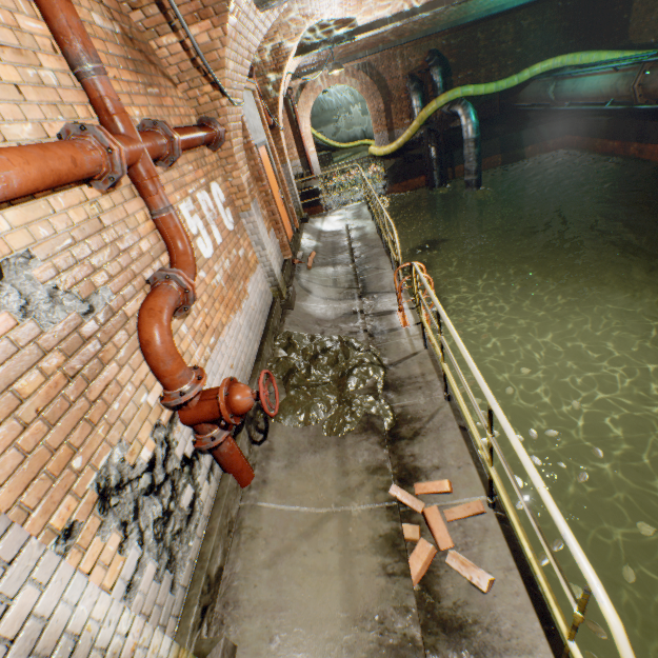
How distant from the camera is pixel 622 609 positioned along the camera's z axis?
576 cm

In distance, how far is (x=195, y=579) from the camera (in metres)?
2.33

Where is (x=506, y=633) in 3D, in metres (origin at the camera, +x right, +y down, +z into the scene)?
(1.17, 1.99, 2.22)

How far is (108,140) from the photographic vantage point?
2083mm

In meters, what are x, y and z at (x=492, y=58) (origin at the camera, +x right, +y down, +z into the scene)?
(7.63, -12.67, 15.71)

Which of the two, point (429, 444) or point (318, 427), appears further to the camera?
point (318, 427)

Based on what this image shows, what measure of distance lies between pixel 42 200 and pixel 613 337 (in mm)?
14133

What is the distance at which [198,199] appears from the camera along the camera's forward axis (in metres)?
3.77

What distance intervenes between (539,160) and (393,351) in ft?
54.6

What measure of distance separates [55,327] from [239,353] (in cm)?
225

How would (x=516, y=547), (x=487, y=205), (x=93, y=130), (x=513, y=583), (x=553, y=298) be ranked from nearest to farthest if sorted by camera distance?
(x=93, y=130) → (x=513, y=583) → (x=516, y=547) → (x=553, y=298) → (x=487, y=205)

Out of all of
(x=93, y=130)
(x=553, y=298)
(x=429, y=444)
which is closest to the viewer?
(x=93, y=130)

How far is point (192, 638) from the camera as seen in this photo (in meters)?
2.09

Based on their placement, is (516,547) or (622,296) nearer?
(516,547)

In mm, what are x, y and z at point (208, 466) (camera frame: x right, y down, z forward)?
(-1010, 1158, 2839)

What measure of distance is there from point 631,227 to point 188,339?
16935 millimetres

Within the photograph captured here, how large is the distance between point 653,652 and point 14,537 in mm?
8673

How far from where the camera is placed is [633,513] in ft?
23.1

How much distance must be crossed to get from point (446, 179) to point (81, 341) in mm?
17870

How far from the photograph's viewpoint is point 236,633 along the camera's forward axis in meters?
2.25

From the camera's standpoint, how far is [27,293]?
1652 millimetres

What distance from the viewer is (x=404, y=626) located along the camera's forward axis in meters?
2.29

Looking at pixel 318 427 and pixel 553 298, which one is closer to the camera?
pixel 318 427
